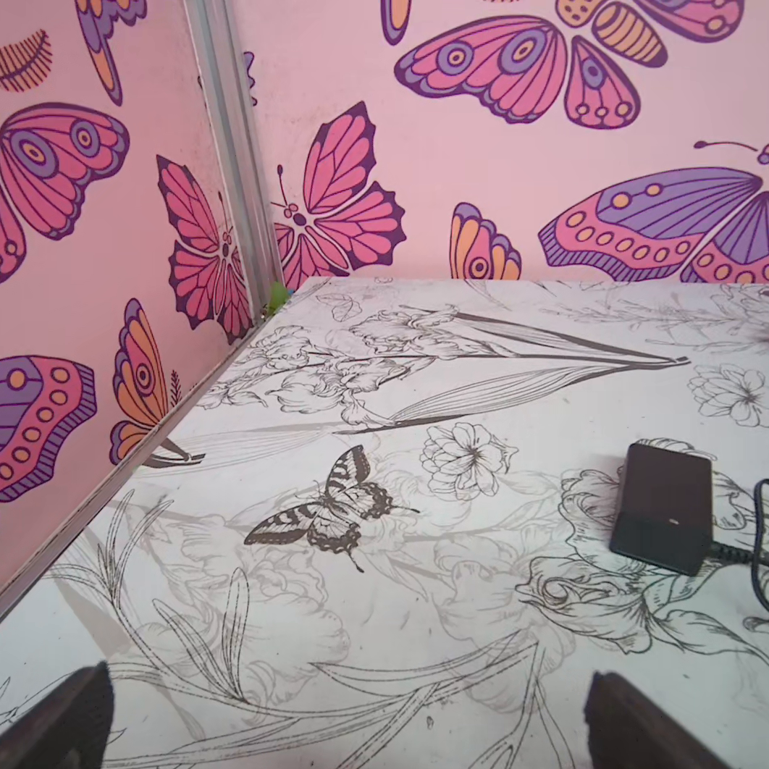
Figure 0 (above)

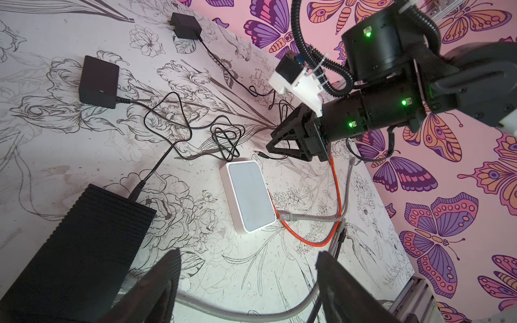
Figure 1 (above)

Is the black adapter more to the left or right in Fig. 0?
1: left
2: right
2
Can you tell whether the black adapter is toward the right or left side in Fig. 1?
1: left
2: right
1
